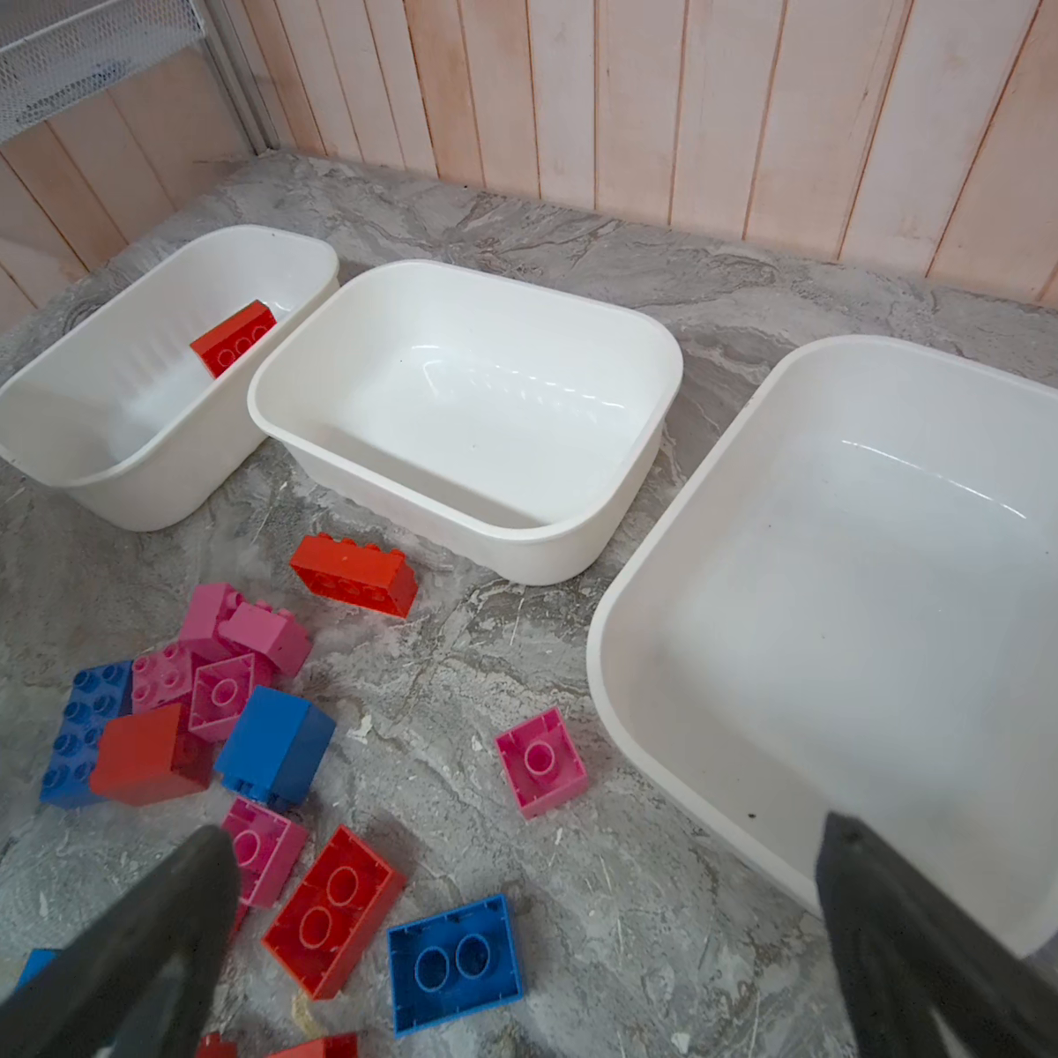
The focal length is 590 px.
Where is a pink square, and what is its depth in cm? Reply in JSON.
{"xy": [538, 755], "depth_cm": 26.4}
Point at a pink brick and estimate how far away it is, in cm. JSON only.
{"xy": [227, 681], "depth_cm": 30.5}
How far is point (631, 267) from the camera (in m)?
0.481
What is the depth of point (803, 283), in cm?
43.7
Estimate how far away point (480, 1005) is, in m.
0.211
